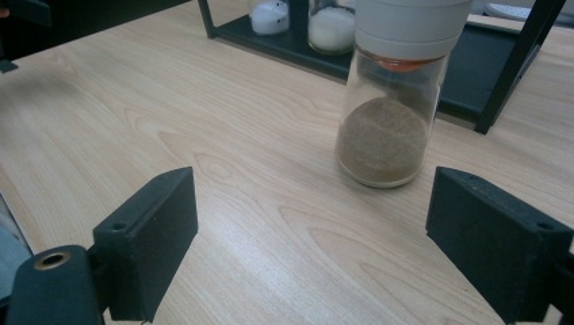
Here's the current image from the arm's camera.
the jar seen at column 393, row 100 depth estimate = 19.4 cm
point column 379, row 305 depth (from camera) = 18.3 cm
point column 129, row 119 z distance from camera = 32.3 cm
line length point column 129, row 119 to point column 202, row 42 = 20.9 cm
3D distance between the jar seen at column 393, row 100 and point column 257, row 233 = 13.5 cm
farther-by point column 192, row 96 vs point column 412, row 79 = 16.9 cm
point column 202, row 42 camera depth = 46.9 cm
